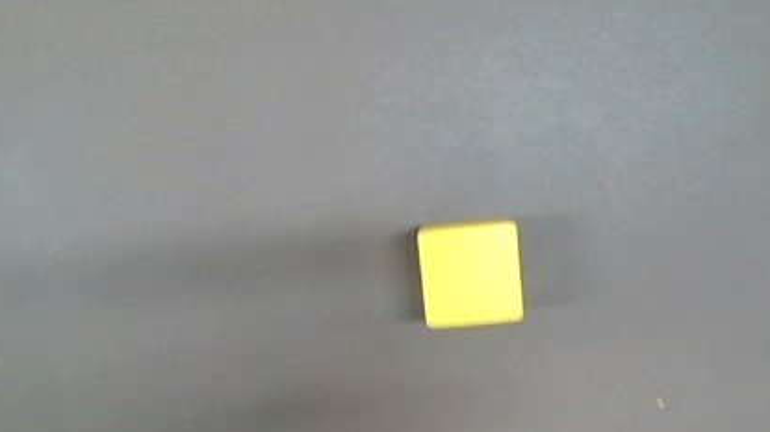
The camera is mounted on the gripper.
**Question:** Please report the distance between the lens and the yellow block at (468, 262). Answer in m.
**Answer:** 0.361

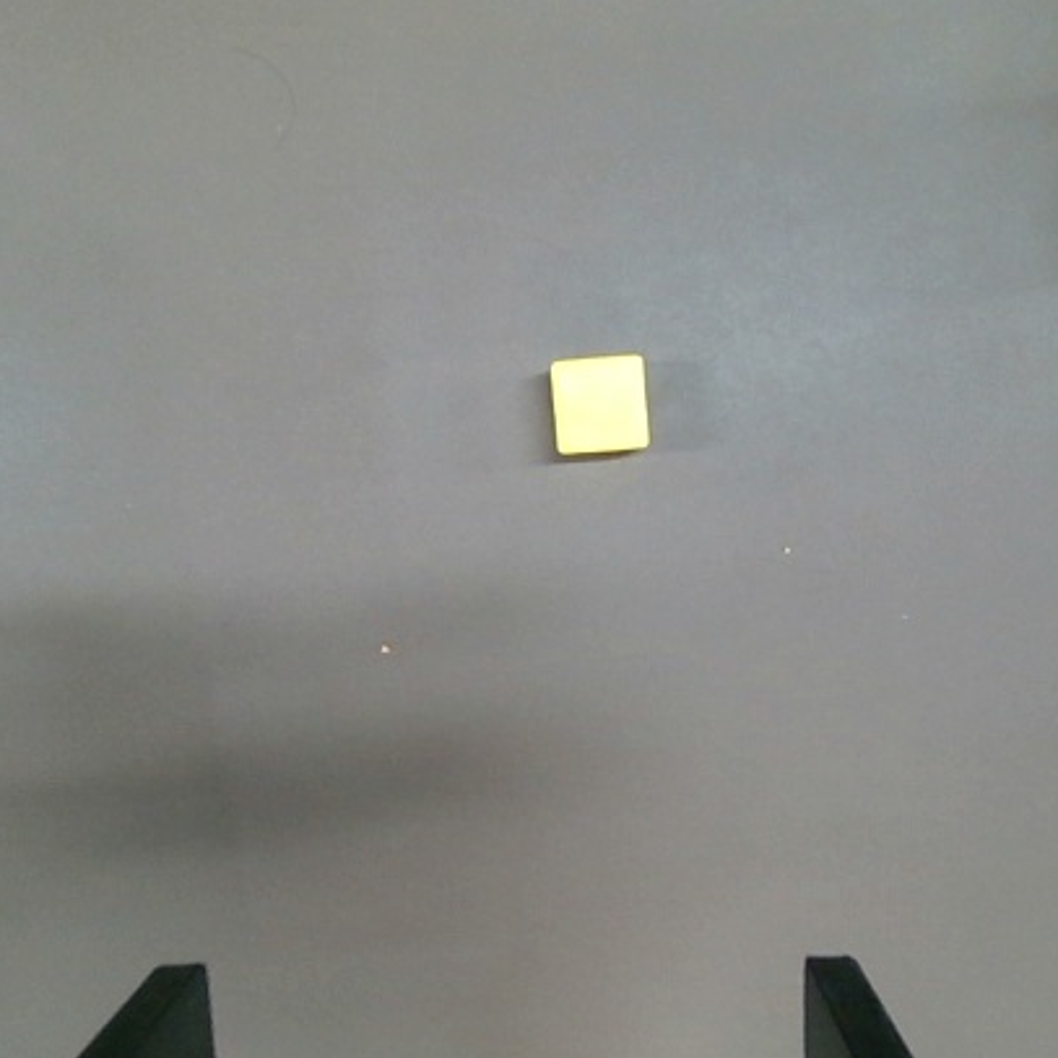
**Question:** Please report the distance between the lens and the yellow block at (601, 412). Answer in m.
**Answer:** 0.542

